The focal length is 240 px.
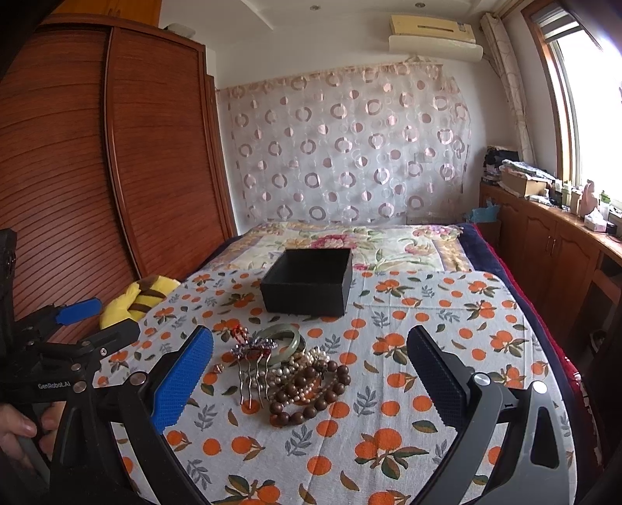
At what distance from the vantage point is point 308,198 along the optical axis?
88.35 inches

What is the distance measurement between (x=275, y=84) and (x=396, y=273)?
224.0cm

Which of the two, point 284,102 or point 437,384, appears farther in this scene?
point 284,102

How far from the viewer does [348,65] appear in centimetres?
159.6

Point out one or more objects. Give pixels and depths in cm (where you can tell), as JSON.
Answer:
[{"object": "pearl strand", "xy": [289, 373]}, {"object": "orange-print cloth", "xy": [408, 389], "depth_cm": 21.6}, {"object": "metal hair comb", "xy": [252, 373], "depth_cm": 26.8}, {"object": "pale green bangle", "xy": [283, 342]}]

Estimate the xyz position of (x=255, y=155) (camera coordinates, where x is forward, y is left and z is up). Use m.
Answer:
(2.159, 0.530, 1.048)

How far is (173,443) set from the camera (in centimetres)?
17.1

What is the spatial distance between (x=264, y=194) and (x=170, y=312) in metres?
2.078

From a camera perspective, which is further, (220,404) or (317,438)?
(220,404)

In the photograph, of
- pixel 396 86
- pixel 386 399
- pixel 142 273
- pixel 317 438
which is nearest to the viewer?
pixel 317 438

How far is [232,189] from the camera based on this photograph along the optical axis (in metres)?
2.364

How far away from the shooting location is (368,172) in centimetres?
200.5

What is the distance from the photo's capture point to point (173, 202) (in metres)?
1.027

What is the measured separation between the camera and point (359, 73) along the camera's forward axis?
5.235 feet

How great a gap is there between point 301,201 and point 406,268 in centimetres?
152.5

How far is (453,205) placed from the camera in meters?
1.876

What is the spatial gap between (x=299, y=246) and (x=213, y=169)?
723 mm

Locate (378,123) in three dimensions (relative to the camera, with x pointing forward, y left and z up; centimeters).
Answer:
(177.5, -60.1, 121.1)
